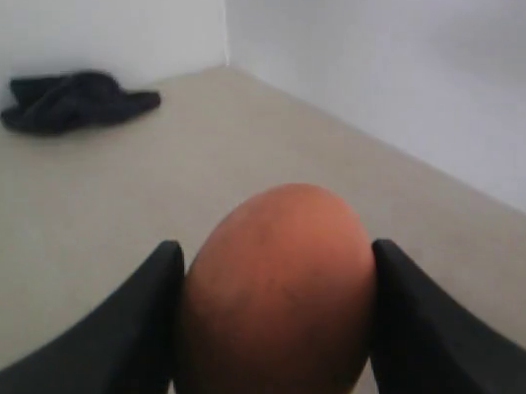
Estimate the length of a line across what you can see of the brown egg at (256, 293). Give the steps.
True span ≈ 3.9 cm
Edge pixels: (183, 293), (374, 293)
Span in pixels = 374 - 183 = 191 px
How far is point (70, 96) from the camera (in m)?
0.670
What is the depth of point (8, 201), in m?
0.524
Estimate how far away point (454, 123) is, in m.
0.517
